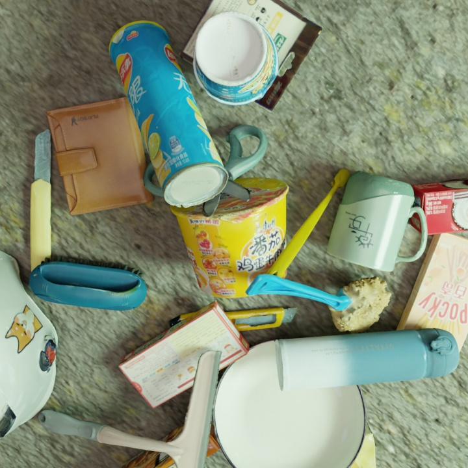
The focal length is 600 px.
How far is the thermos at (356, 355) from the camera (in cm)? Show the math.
Edges: (278, 366), (458, 351)
Physical span across the line of sight ~ 22.4 cm
Span in the image = sqrt((458 - 278)**2 + (366 - 351)**2) = 181 px
Depth = focal length * physical span / span in the image = 600 * 22.4 / 181 = 74.3 cm
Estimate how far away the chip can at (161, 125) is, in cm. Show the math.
Edges: (126, 24), (202, 203)
Physical span across the line of sight ~ 21.0 cm
Span in the image = sqrt((202 - 126)**2 + (203 - 24)**2) = 194 px
Depth = focal length * physical span / span in the image = 600 * 21.0 / 194 = 64.9 cm
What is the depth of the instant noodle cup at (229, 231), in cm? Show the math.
Edges: (238, 178), (238, 298)
Physical span across the line of sight ~ 14.1 cm
Span in the image = 298 - 178 = 120 px
Depth = focal length * physical span / span in the image = 600 * 14.1 / 120 = 70.5 cm
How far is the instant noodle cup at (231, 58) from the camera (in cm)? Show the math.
Edges: (235, 11), (235, 105)
Physical span across the line of sight ~ 9.8 cm
Span in the image = 105 - 11 = 94 px
Depth = focal length * physical span / span in the image = 600 * 9.8 / 94 = 62.6 cm
